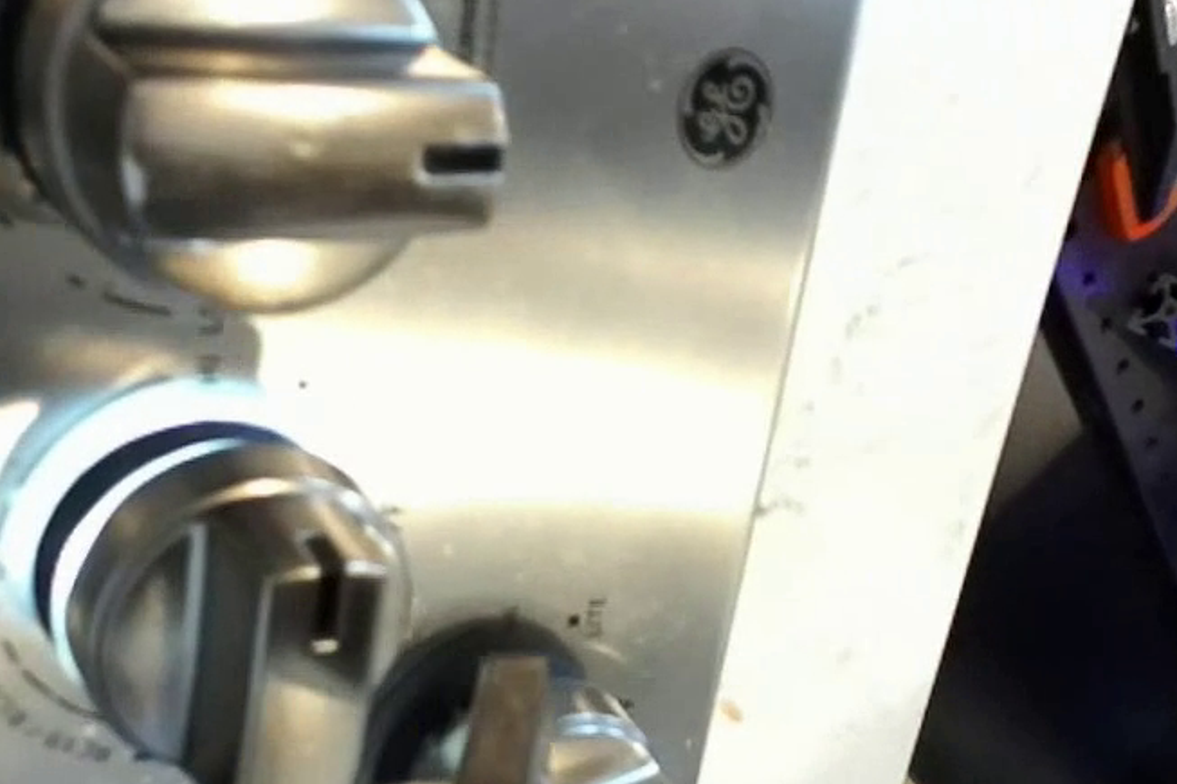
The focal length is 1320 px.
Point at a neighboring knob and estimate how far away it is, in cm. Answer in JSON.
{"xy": [264, 123], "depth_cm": 12.1}
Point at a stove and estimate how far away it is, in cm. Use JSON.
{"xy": [570, 285], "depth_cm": 19.3}
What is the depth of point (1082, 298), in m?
0.48
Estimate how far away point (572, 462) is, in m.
0.21
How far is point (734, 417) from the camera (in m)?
0.22
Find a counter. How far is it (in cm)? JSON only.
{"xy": [876, 446], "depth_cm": 26.1}
